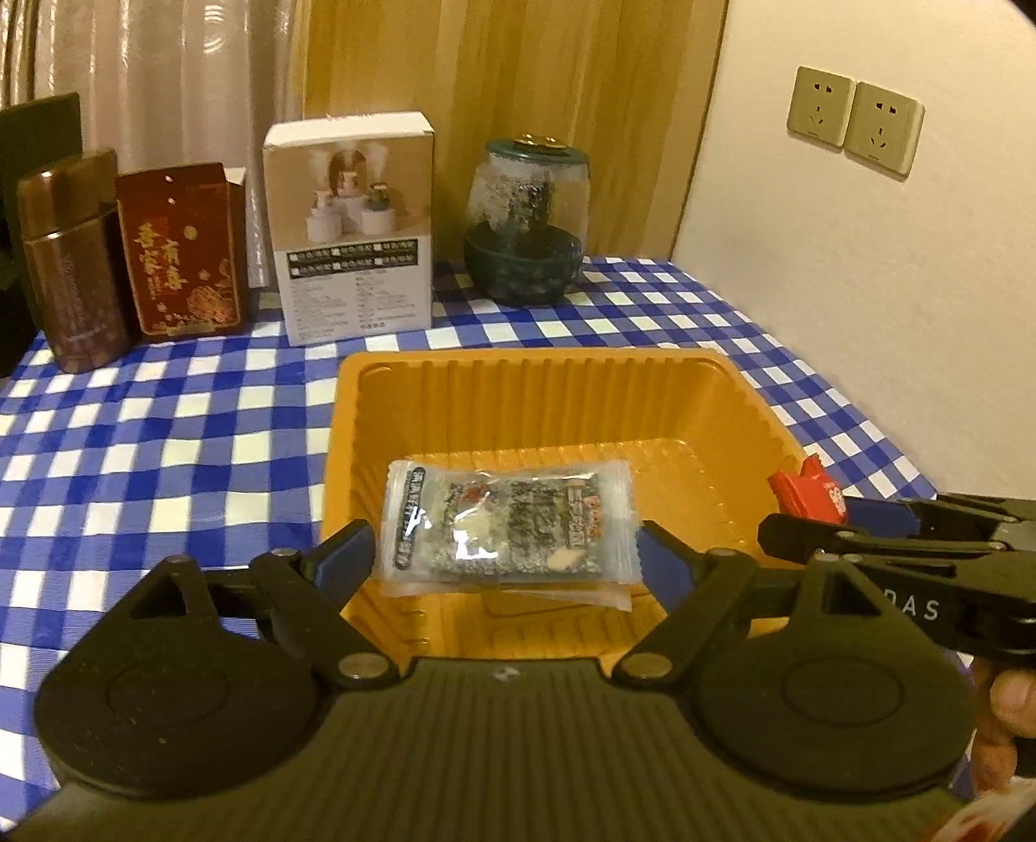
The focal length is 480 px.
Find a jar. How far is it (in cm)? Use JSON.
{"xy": [530, 188], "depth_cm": 40.6}
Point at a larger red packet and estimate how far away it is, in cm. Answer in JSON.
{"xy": [181, 217], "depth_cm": 31.4}
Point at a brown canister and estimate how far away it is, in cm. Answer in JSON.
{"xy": [95, 331], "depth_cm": 31.7}
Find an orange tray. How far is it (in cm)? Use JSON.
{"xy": [703, 442], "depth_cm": 33.3}
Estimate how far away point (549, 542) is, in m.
0.137
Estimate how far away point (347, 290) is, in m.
0.385
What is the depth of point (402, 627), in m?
0.212
